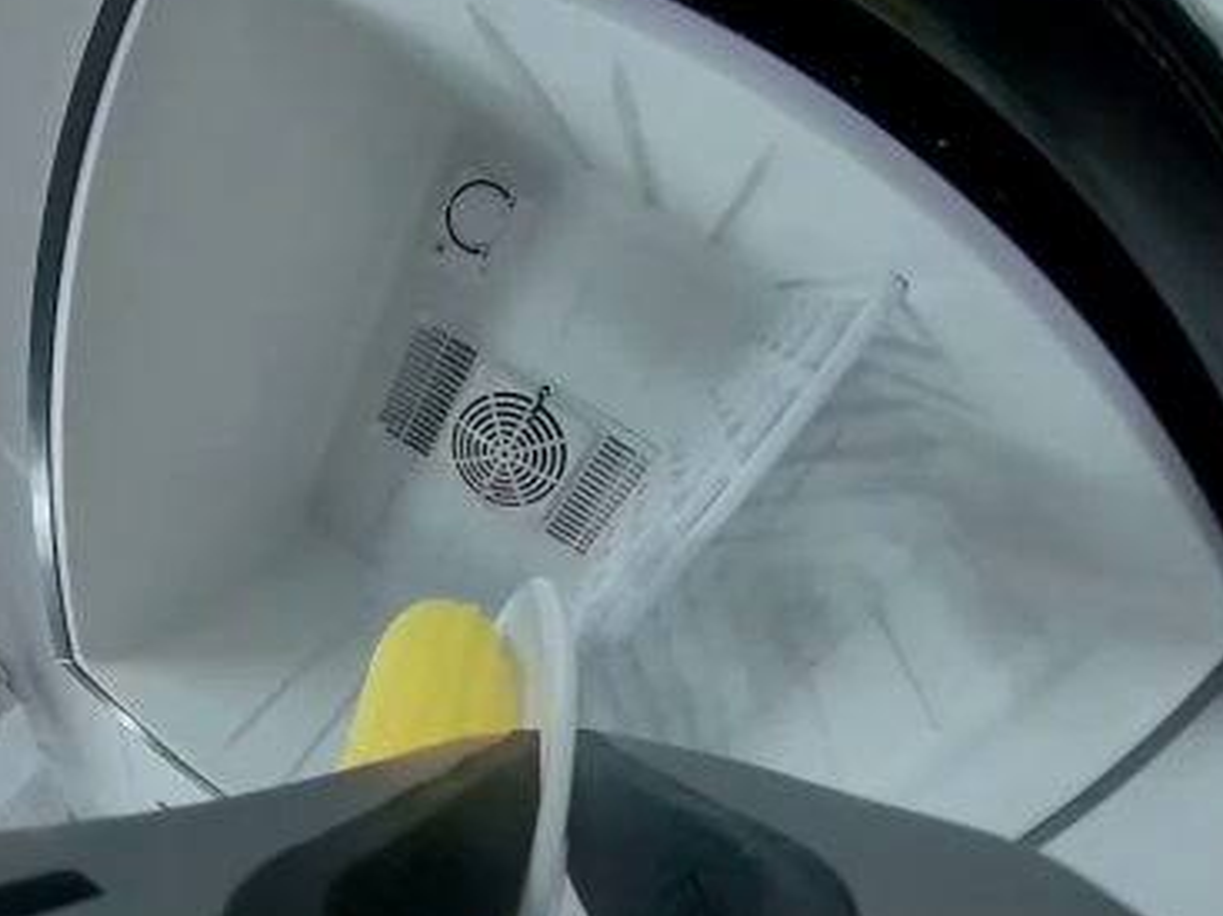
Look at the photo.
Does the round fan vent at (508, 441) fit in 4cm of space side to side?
no
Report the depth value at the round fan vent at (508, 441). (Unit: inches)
13.3in
